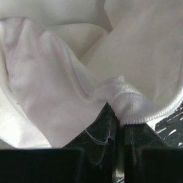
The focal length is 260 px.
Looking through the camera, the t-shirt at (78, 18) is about 28.9 centimeters away.
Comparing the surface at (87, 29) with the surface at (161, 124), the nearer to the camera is the surface at (87, 29).
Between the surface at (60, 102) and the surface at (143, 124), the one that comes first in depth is the surface at (143, 124).
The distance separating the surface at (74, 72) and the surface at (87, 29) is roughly 8.4 centimeters.
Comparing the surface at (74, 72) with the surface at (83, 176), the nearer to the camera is the surface at (83, 176).
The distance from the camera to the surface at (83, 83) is 19.9 centimeters.
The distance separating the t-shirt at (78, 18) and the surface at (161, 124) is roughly 18.8 centimeters.
